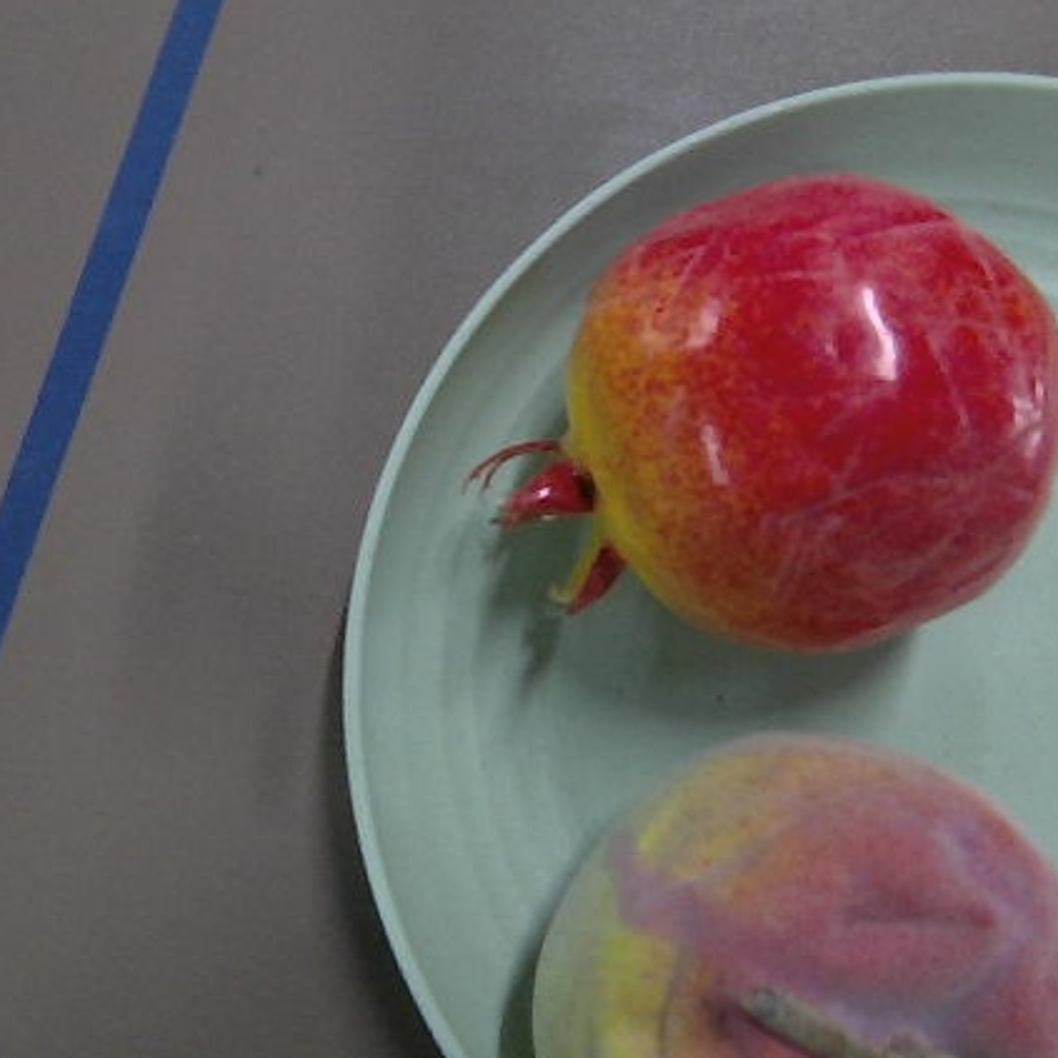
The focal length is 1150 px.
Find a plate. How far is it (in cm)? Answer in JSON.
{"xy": [508, 721], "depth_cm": 22.0}
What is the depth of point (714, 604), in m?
0.18
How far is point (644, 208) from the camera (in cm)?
22.0
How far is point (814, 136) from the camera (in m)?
0.22
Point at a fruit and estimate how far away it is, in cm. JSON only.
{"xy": [819, 376], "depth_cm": 16.2}
